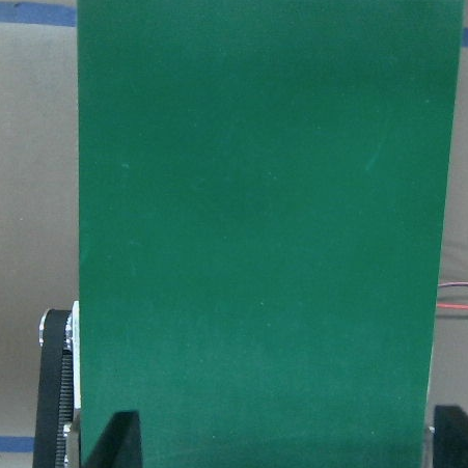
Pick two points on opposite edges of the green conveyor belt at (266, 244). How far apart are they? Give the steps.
Actual size ≈ 14.6 cm
Edges: (80, 244), (439, 244)
Apparent size = 439 - 80 = 359 px
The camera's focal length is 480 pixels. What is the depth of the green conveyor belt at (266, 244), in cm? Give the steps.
Distance = focal length · actual size / apparent size = 480 · 14.6 / 359 = 19.5 cm
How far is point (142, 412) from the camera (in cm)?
20.6
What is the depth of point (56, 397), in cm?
22.2
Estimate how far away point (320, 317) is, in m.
0.20
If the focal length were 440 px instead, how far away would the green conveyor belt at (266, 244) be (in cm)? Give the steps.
Distance = focal length · actual size / apparent size = 440 · 14.6 / 359 = 17.9 cm
